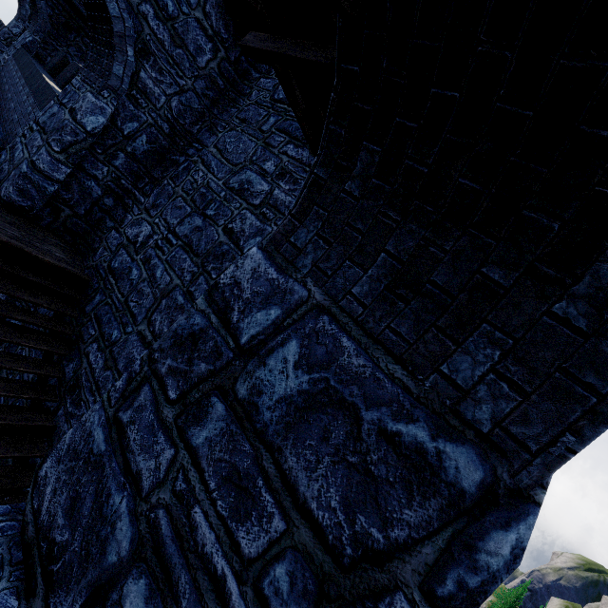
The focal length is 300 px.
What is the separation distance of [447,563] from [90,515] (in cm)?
221

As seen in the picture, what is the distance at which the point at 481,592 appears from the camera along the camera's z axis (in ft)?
4.04

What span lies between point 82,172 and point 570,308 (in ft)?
26.3

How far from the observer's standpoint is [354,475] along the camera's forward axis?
1.51 m

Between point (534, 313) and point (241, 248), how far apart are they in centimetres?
414

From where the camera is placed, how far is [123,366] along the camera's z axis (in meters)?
4.87

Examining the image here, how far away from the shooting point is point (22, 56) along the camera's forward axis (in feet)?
36.4

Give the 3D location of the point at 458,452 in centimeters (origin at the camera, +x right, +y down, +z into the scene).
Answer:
(70, 68, 138)

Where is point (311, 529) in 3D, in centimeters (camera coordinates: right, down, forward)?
(4, 111, 150)

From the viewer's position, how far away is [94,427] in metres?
2.35

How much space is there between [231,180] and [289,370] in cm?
482

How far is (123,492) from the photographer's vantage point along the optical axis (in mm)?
2012

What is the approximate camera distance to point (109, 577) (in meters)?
1.82

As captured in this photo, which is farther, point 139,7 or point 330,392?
point 139,7

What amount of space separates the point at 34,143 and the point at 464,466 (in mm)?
8534

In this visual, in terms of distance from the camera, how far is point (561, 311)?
1.29 m

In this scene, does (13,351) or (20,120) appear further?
(20,120)

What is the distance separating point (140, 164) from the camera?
676cm

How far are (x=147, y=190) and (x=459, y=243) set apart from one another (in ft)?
23.3

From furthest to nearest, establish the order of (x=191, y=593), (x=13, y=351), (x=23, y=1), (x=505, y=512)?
1. (x=23, y=1)
2. (x=13, y=351)
3. (x=191, y=593)
4. (x=505, y=512)

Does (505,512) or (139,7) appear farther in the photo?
(139,7)

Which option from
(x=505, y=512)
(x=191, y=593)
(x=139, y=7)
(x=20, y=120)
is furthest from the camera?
(x=20, y=120)

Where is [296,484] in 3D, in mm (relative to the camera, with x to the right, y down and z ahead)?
(-38, 951, 1605)
